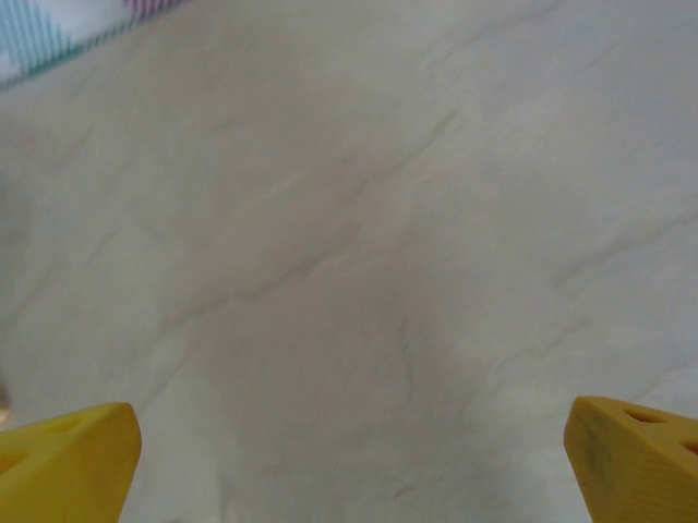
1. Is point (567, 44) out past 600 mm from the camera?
No
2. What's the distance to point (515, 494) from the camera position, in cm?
19.5 cm
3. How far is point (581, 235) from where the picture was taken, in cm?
22.2 cm
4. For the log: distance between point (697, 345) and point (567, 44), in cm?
18.9 cm
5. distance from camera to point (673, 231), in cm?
20.8 cm
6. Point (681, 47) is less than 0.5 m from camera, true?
Yes
